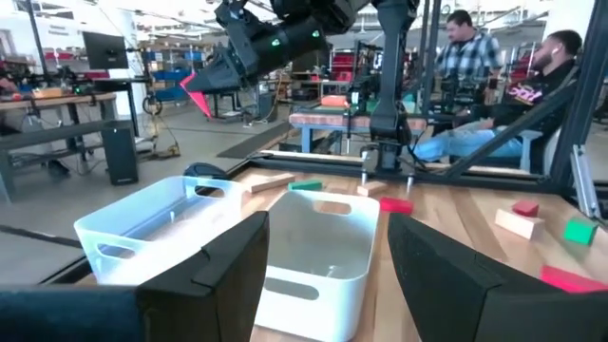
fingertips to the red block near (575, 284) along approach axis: 18 centimeters
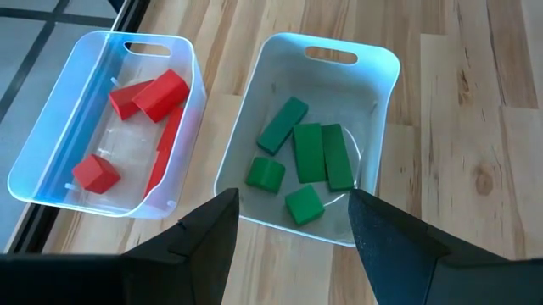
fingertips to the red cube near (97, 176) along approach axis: 17 centimeters
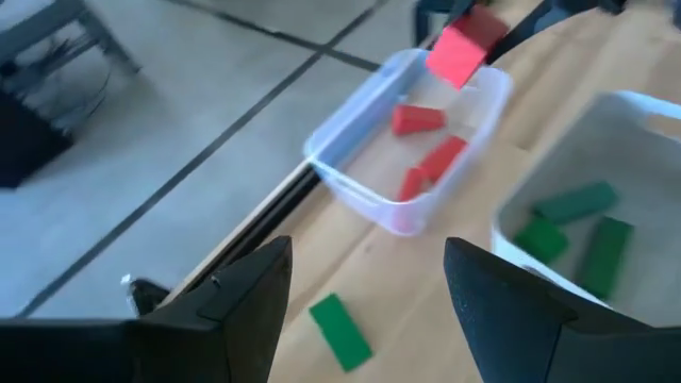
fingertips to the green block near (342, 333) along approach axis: 16 centimeters
